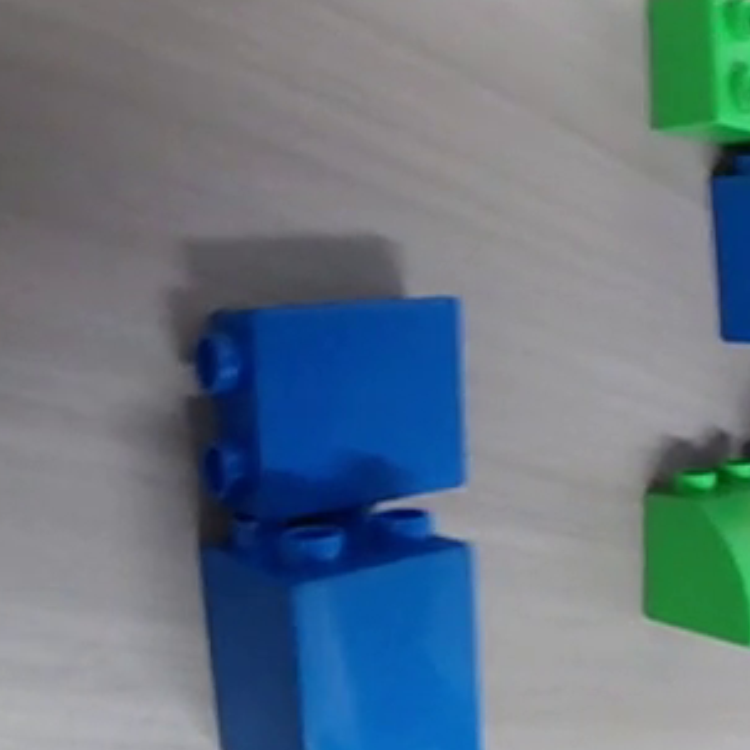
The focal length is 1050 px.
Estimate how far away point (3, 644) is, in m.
0.145
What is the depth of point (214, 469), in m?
0.158
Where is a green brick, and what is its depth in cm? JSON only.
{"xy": [743, 70], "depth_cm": 20.0}
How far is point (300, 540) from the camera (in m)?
0.147
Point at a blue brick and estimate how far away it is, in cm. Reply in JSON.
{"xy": [345, 625], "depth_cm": 14.6}
